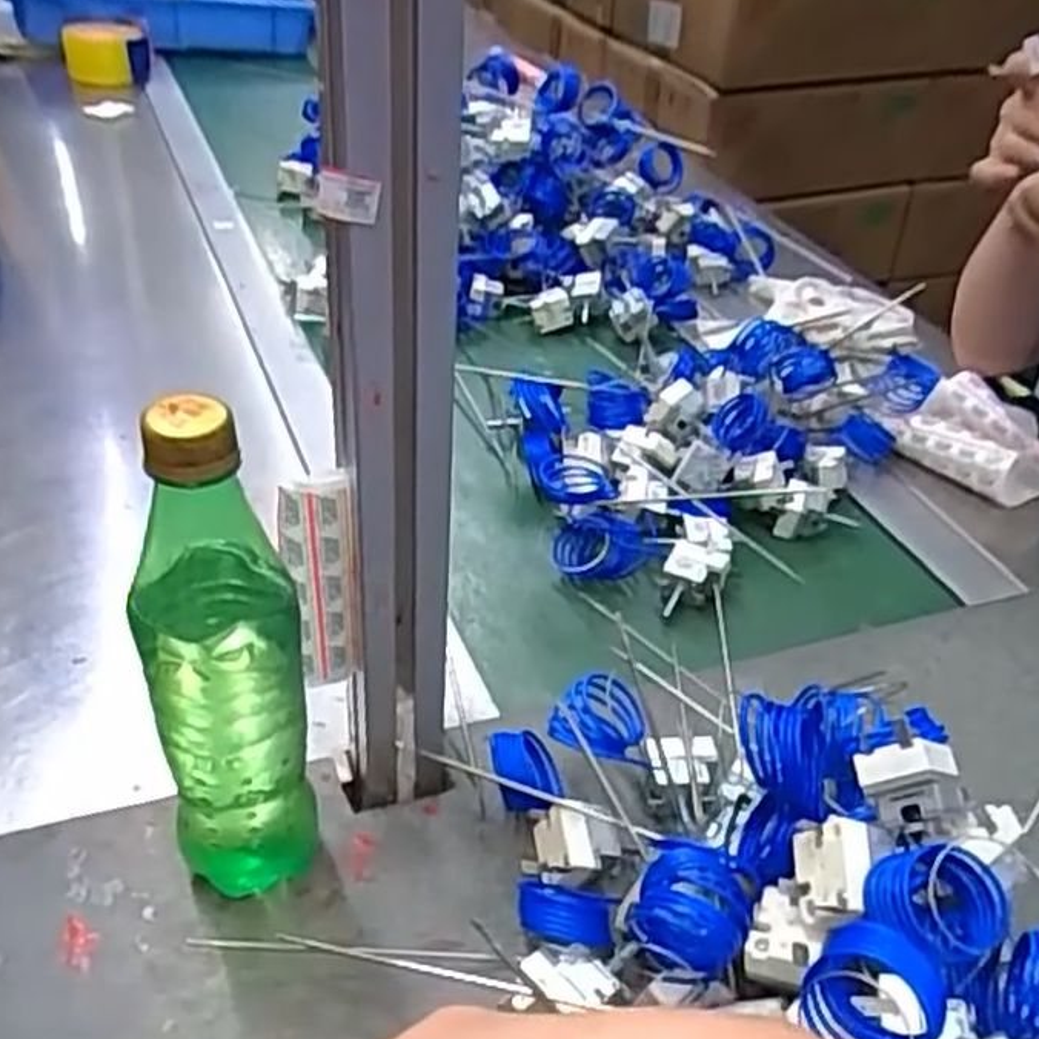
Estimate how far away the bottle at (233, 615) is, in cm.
44.0
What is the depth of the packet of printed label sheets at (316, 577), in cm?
48.3
